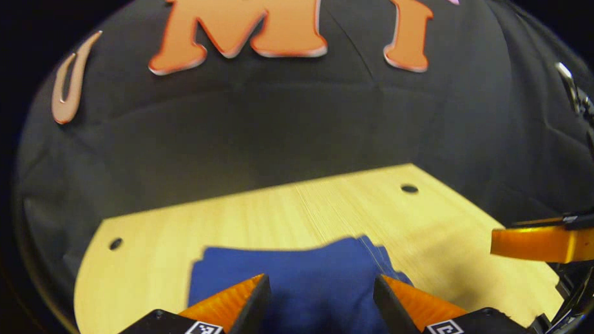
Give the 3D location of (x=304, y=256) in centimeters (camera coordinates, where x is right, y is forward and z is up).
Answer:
(1.0, 32.1, -17.3)

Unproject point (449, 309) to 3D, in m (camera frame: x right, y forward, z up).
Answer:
(0.080, 0.060, -0.083)

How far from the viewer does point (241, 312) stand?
80mm

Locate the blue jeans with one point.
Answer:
(308, 297)

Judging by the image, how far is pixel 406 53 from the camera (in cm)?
45.6

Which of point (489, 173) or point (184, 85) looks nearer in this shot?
point (184, 85)

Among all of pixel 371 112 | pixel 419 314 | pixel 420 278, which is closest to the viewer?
pixel 419 314

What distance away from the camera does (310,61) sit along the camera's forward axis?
17.65 inches

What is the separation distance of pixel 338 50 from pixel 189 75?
365 millimetres

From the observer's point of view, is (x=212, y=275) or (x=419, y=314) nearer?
(x=419, y=314)

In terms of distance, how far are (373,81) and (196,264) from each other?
0.646 meters

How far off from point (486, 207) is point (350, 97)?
91.2 cm

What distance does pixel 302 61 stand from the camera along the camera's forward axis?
44.6 centimetres

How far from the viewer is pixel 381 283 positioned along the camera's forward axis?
0.385ft

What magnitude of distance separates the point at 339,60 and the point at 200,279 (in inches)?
24.13

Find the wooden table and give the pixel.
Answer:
(296,209)

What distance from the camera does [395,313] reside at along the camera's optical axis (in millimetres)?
77

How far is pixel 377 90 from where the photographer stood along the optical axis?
0.523m

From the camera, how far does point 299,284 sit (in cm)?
26.2
